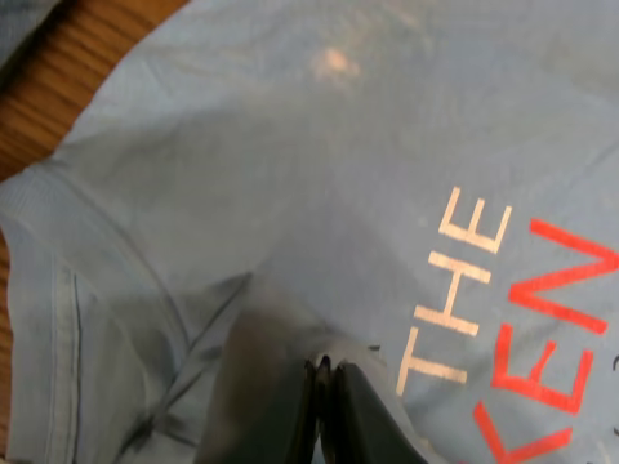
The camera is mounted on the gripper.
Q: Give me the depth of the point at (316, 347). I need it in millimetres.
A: I'd say 178 millimetres.
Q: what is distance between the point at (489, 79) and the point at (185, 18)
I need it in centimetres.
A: roughly 14.0 centimetres
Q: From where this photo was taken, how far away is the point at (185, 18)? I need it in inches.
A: I'd estimate 6.9 inches.
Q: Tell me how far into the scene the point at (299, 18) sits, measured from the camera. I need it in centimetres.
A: 18.2 centimetres.
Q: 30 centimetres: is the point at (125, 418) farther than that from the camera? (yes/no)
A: No
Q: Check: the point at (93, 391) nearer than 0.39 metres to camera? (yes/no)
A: Yes
